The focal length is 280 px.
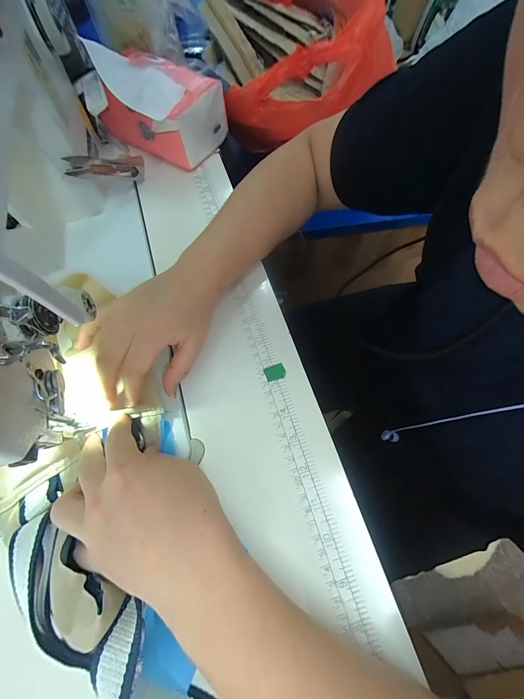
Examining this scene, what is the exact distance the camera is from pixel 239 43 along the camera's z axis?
1.360 feet

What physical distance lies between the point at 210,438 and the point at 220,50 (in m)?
0.544

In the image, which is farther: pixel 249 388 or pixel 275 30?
pixel 275 30

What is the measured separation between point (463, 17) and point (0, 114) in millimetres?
1744

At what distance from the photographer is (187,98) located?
11.98 inches

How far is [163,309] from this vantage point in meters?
0.229

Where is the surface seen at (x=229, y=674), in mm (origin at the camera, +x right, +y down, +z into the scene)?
(-15, 151, 128)

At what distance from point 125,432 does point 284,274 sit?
1.613 feet

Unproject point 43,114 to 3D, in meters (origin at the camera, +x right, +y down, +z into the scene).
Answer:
(-0.198, -0.213, 0.250)

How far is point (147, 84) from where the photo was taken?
0.978 ft

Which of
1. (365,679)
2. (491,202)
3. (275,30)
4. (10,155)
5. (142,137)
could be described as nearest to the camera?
(491,202)

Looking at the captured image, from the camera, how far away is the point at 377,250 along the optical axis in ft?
2.031

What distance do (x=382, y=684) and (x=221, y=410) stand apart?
19.2 centimetres

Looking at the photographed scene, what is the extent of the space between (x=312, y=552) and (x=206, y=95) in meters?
0.474

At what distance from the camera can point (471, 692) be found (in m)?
0.494

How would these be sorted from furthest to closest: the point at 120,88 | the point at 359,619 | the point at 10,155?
the point at 120,88 > the point at 10,155 > the point at 359,619

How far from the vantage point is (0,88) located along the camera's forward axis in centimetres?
21.7

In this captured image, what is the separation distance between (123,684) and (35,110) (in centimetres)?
41.9

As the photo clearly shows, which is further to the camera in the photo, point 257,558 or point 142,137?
point 142,137

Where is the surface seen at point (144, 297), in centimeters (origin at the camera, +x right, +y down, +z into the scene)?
(-10.0, -4.4, 23.3)

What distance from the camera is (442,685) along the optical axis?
54.9 cm

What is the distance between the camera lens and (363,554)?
208 millimetres

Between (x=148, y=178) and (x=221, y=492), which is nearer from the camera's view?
(x=221, y=492)
